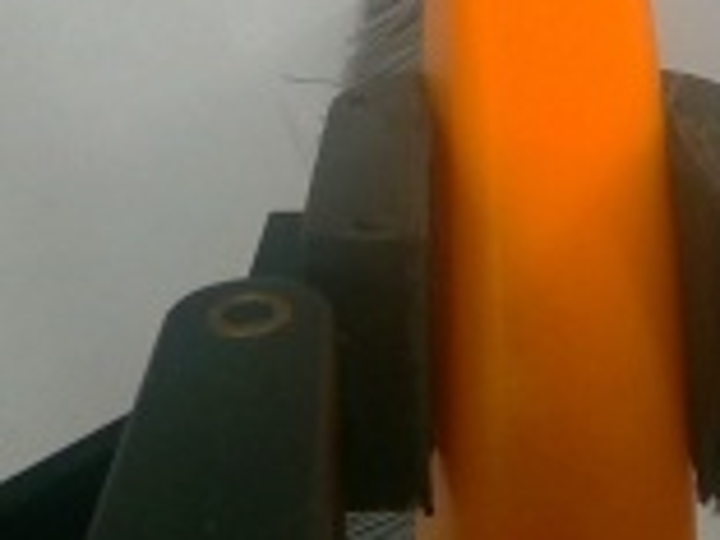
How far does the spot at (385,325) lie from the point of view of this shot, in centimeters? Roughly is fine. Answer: Around 8 centimeters.
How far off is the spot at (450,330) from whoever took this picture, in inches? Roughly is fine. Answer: Around 3 inches.
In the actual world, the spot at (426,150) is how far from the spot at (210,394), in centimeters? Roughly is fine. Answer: Around 3 centimeters.
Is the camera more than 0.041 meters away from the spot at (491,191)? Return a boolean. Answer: True
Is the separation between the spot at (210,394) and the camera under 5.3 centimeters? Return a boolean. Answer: False
